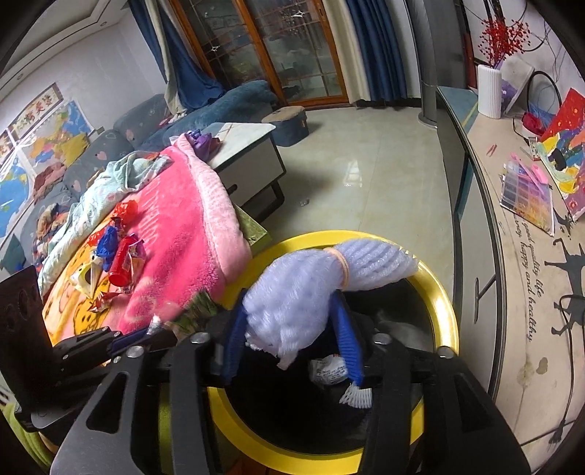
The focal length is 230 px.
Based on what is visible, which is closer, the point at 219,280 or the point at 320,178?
the point at 219,280

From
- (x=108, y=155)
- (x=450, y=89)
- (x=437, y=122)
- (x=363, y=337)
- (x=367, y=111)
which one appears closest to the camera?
(x=363, y=337)

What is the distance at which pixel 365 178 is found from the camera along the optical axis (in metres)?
1.100

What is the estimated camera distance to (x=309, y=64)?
5.855 ft

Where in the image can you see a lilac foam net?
(366, 256)

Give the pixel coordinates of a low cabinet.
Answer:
[512, 278]

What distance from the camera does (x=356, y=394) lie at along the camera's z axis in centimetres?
28.1

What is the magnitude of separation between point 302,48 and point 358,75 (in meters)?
0.754

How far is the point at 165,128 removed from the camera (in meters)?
1.931

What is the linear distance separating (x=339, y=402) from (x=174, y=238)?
354mm

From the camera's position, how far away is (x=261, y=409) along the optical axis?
0.729ft

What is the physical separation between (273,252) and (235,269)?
5.7cm

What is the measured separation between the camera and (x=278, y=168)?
1014mm

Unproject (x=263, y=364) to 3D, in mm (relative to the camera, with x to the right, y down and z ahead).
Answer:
(-40, 179, 285)

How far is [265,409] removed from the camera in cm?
22.8

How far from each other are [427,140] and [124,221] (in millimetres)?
1594

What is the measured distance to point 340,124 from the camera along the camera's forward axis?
1612 millimetres

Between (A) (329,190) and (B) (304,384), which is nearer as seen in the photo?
(B) (304,384)

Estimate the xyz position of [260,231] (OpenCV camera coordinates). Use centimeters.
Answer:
(-3.6, -1.0, 26.4)
